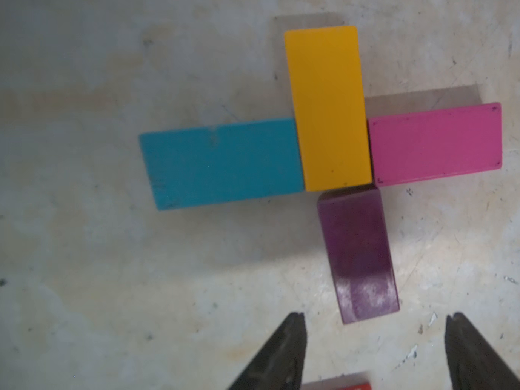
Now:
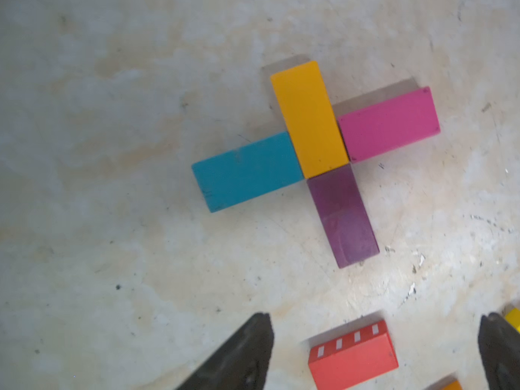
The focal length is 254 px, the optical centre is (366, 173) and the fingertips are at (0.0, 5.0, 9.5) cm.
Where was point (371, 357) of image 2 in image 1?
out of view
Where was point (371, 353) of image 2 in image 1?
out of view
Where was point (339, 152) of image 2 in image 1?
[362, 166]
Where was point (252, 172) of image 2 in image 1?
[231, 166]
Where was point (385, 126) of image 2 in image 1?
[431, 144]
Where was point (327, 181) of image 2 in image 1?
[345, 206]
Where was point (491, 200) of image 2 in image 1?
out of view
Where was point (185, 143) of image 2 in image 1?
[140, 98]
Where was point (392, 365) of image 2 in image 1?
out of view
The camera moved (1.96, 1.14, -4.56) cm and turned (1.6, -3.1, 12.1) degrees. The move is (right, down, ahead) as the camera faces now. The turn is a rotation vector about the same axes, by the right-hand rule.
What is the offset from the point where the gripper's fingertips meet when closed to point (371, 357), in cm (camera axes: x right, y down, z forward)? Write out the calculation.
In image 1: out of view, so can't triangulate
Depth by eye ≈ 17.1 cm
Right of the camera ≈ 0.3 cm
Down from the camera ≈ 11.6 cm
From the fingertips = (right, down, depth) - fingertips = (0.3, 11.6, 17.1) - (0.0, 5.0, 9.5) = (0.3, 6.6, 7.6) cm
Between the fingers? no
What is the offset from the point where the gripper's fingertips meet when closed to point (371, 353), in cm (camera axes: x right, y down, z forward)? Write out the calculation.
In image 1: out of view, so can't triangulate
Depth by eye ≈ 17.1 cm
Right of the camera ≈ 0.3 cm
Down from the camera ≈ 11.3 cm
From the fingertips = (right, down, depth) - fingertips = (0.3, 11.3, 17.1) - (0.0, 5.0, 9.5) = (0.3, 6.3, 7.6) cm
Between the fingers? no
